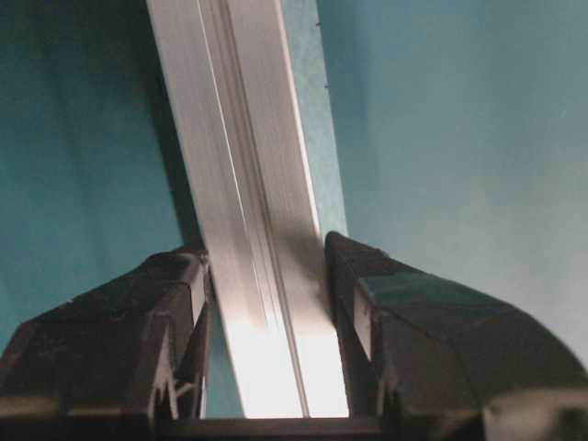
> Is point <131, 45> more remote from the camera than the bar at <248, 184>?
Yes
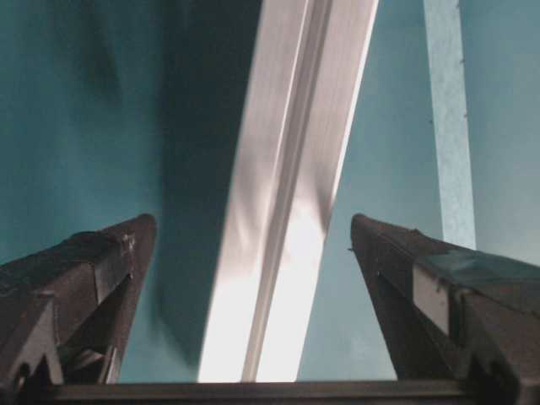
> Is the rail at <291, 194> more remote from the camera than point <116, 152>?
No
